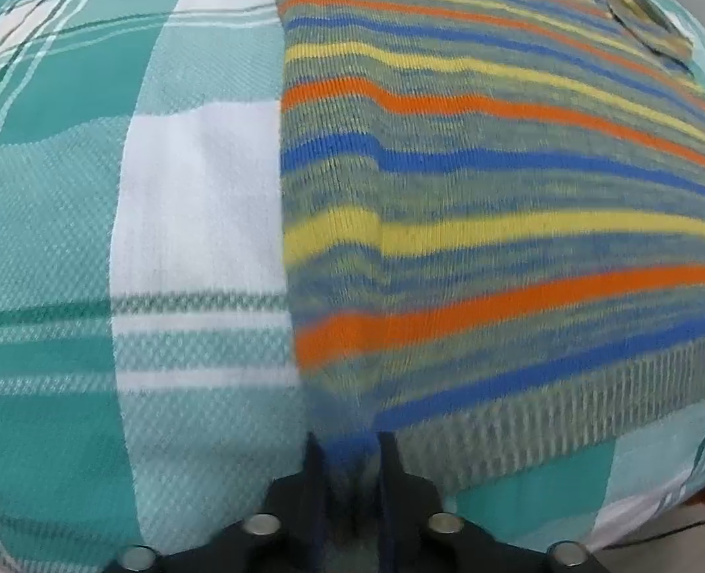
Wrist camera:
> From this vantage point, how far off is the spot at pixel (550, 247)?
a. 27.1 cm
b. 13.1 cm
b
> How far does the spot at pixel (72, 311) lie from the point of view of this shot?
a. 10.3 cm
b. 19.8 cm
a
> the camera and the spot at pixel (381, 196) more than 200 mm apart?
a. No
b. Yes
a
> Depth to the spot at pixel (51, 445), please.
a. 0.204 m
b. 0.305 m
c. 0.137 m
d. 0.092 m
d
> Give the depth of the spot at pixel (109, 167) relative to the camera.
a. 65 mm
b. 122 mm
b
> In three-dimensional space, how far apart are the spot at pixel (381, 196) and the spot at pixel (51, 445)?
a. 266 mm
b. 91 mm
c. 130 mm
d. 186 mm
c
